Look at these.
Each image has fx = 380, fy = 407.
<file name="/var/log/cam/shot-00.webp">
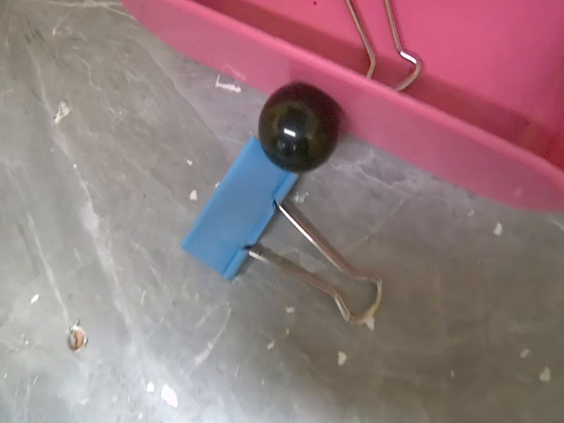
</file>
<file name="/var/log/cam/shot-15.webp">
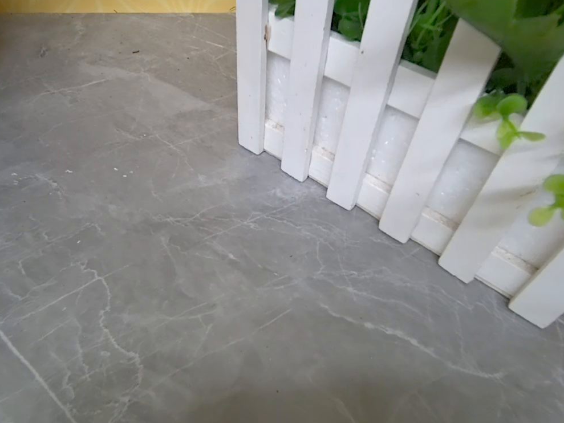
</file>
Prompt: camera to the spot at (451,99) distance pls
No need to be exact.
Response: 0.17 m.

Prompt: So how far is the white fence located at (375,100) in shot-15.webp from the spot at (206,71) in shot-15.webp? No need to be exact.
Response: 0.19 m.

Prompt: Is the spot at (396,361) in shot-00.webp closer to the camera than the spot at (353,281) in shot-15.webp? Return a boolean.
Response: True

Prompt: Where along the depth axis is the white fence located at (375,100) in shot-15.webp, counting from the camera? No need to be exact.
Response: 0.19 m.

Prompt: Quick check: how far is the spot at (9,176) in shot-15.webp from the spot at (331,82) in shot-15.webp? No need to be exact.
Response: 0.20 m.

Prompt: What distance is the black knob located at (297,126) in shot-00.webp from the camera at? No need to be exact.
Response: 0.14 m.

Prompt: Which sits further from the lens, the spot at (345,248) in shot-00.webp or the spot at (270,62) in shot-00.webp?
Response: The spot at (345,248) in shot-00.webp.

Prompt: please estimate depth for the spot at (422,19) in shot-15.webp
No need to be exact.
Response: 0.17 m.

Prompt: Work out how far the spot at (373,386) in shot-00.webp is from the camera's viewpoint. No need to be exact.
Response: 0.16 m.

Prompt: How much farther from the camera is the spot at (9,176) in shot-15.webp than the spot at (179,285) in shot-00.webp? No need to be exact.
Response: 0.06 m.

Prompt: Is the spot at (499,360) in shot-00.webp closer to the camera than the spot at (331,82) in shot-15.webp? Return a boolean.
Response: True

